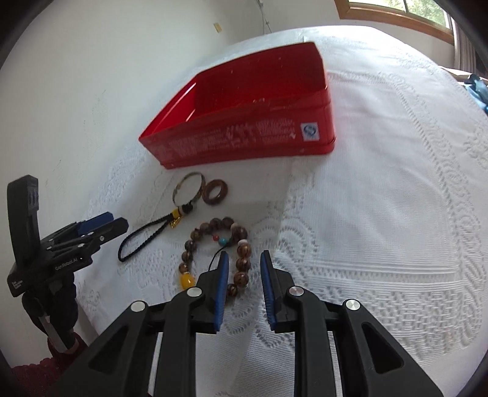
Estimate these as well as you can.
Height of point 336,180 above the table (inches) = 0
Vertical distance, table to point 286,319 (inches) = 2
